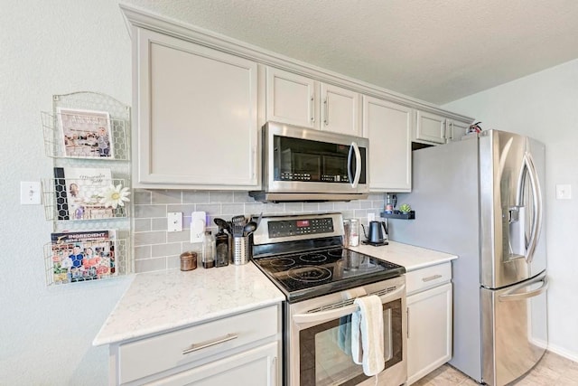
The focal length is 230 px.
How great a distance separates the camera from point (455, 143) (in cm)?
167

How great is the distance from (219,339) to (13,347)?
3.86 ft

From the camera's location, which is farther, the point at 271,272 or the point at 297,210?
the point at 297,210

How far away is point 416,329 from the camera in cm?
151

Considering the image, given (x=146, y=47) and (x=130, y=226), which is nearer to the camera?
(x=146, y=47)

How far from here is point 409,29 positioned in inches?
56.1

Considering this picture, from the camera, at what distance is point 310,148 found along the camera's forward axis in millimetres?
1442

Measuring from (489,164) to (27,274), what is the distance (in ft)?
9.01

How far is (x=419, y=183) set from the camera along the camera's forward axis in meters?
1.93

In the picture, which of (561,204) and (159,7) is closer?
(159,7)

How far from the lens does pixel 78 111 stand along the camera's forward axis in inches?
49.0

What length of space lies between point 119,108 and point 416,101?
221 cm

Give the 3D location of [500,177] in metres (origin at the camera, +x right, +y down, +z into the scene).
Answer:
(1.39, -0.10, 1.49)

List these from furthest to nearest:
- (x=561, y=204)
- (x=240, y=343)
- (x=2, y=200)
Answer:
(x=561, y=204) → (x=2, y=200) → (x=240, y=343)

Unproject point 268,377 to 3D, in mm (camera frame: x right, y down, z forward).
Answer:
(-90, 813, 1002)

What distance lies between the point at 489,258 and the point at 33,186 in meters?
2.70

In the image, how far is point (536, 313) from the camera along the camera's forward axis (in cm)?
176

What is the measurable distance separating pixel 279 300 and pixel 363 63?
1825 mm

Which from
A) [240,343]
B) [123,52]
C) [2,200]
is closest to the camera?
[240,343]

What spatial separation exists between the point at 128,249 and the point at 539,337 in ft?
9.98

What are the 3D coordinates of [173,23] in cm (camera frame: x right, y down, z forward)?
(-55, -81, 109)

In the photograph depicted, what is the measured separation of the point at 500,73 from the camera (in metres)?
1.97

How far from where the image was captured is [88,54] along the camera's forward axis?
1285 millimetres
